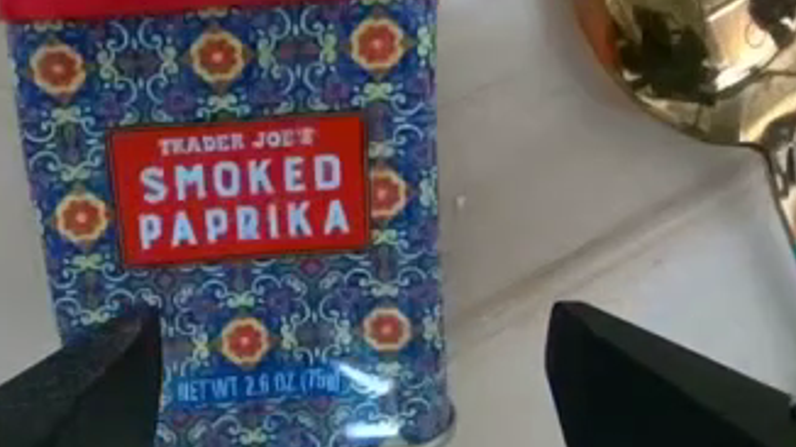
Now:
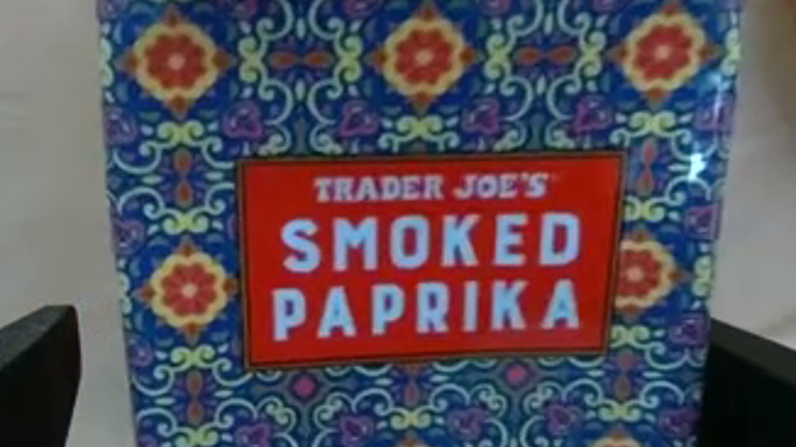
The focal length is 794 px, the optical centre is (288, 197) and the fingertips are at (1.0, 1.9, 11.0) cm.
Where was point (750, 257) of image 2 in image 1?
[565, 187]
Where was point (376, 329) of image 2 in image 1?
[210, 239]
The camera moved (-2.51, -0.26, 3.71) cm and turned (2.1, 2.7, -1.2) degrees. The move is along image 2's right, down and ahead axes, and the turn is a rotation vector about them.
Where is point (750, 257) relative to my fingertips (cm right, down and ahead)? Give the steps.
Match in image 1: (565, 187)
Lens distortion: small
Without the rotation = (565, 187) rotated by (-2.1, -2.7, 1.2) degrees = (524, 221)
Disparity in x = 524 - 750 = -226 px
Pixels from centre = 524 - 288 = 236 px
Depth = (focal length * move right - pixels from centre * move ahead) / disparity = (794 * (-2.51) - 236 * 3.71) / (-226) = (-1992.94 - 875.56) / (-226) = -2868.5 / (-226) = 12.7 cm
Right of the camera = (x - centre x) * depth / focal length = (750 - 288) * 12.7 / 794 = 7.4 cm
Down from the camera = (y - centre y) * depth / focal length = (257 - 197) * 12.7 / 794 = 1.0 cm
Offset = (right, down, depth) - fingertips = (7.4, 1.0, 12.7) - (1.0, 1.9, 11.0) = (6.4, -0.9, 1.7) cm
Would the fingertips close on that exact spot? no
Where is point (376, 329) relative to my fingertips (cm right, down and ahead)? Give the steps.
Match in image 1: (210, 239)
Lens distortion: small
Without the rotation = (210, 239) rotated by (-2.1, -2.7, 1.2) degrees = (171, 267)
Disparity in x = 171 - 376 = -205 px
Pixels from centre = 171 - 288 = -117 px
Depth = (focal length * move right - pixels from centre * move ahead) / disparity = (794 * (-2.51) - (-117) * 3.71) / (-205) = (-1992.94 - (-434.07)) / (-205) = -1558.87 / (-205) = 7.6 cm
Right of the camera = (x - centre x) * depth / focal length = (376 - 288) * 7.6 / 794 = 0.8 cm
Down from the camera = (y - centre y) * depth / focal length = (329 - 197) * 7.6 / 794 = 1.3 cm
Offset = (right, down, depth) - fingertips = (0.8, 1.3, 7.6) - (1.0, 1.9, 11.0) = (-0.2, -0.6, -3.4) cm
Would the fingertips close on that exact spot? maybe
